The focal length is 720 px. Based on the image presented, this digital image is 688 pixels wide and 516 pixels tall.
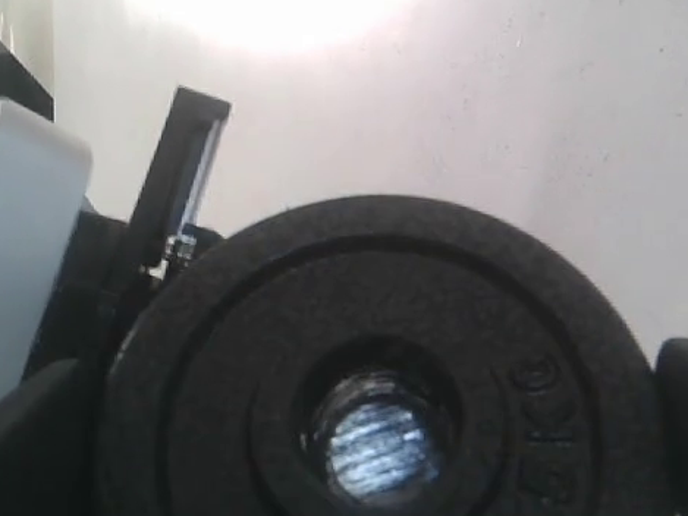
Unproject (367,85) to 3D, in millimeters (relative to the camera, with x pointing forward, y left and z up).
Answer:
(393, -13, 94)

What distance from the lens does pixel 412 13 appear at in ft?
1.169

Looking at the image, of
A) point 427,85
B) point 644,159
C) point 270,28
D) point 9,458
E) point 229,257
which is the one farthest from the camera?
point 270,28

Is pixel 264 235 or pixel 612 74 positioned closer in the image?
pixel 264 235

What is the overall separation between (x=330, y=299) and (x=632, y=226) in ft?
0.627

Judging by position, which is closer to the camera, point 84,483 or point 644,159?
point 84,483

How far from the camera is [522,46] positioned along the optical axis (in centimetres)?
29.9

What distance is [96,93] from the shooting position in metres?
0.892

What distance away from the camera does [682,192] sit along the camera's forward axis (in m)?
0.243

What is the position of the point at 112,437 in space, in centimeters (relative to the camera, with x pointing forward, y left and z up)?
(9.5, 3.0, -2.3)

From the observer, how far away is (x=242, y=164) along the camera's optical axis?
0.533m

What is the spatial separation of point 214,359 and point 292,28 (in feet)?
1.281

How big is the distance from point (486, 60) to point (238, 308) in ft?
0.808

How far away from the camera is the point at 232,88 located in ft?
1.765

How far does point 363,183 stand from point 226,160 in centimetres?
18.5

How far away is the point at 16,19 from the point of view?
1502 millimetres

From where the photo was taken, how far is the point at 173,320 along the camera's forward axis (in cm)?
10.1
